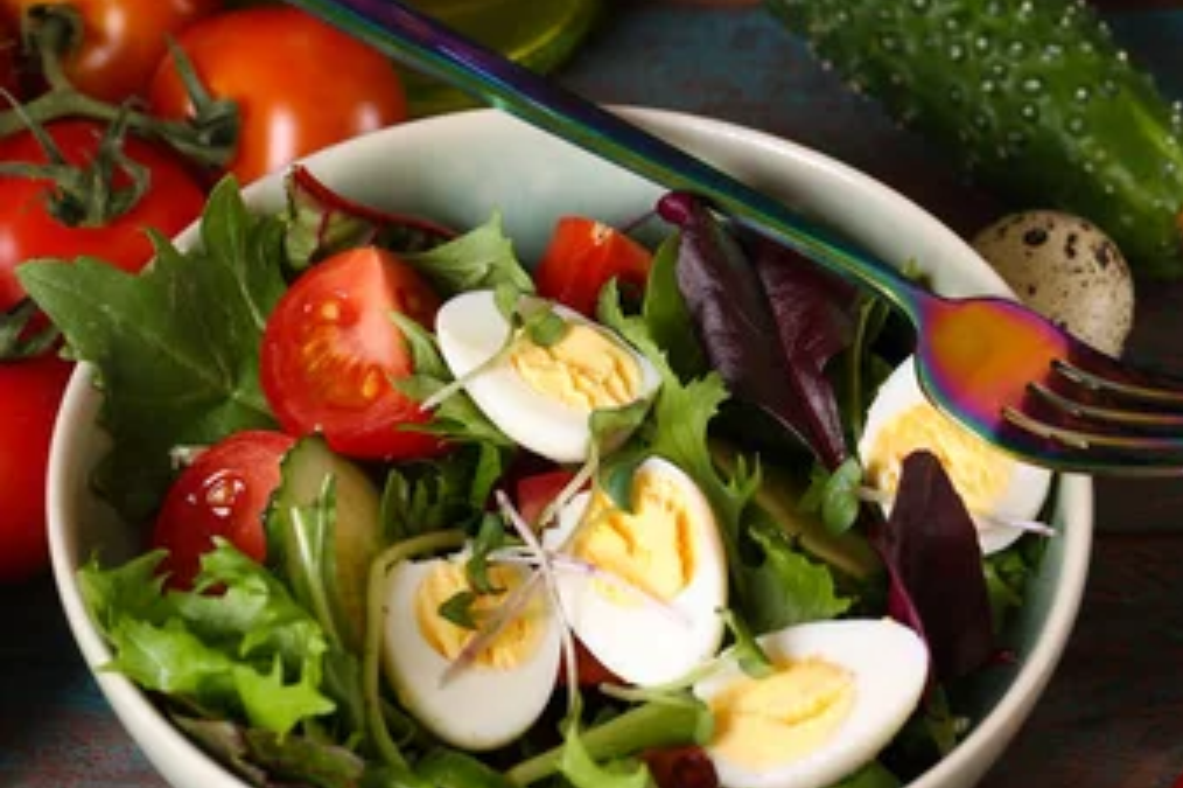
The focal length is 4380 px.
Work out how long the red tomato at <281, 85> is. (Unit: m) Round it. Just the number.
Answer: 0.04
